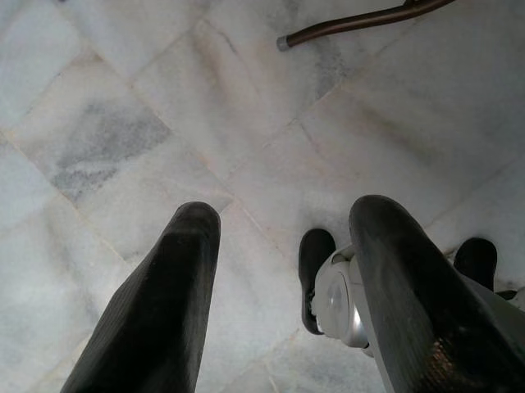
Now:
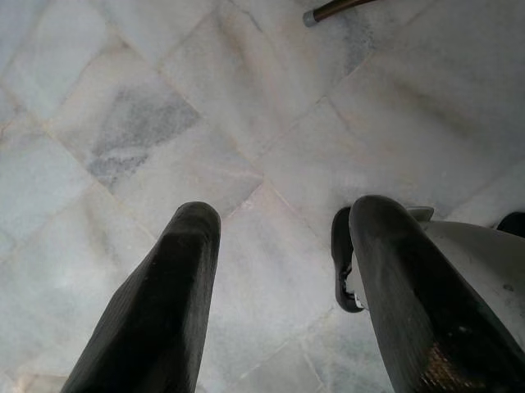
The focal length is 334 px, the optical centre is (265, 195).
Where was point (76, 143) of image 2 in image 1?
[41, 154]
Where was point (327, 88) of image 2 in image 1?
[299, 112]
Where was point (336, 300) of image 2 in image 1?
[302, 321]
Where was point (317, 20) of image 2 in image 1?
[290, 45]
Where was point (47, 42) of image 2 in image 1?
[15, 50]
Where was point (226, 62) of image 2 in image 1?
[200, 81]
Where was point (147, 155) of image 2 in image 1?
[115, 170]
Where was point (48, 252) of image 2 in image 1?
[3, 267]
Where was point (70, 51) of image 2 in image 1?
[40, 60]
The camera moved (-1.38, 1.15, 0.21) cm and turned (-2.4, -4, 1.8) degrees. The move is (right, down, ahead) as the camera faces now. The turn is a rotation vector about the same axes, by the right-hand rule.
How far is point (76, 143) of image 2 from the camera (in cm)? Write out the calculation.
Same point in image 1: (41, 154)
Lens distortion: small
Corrected for the turn = (41, 154) rotated by (2.4, 4, -1.8) degrees = (71, 148)
Disparity in x = 71 - 76 = -5 px, too small to triangulate
Estimated depth ≈ 68.1 cm
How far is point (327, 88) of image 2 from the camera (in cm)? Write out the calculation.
Same point in image 1: (299, 112)
Lens distortion: small
Corrected for the turn = (299, 112) rotated by (2.4, 4, -1.8) degrees = (320, 95)
Disparity in x = 320 - 327 = -7 px, too small to triangulate
Estimated depth ≈ 62.2 cm
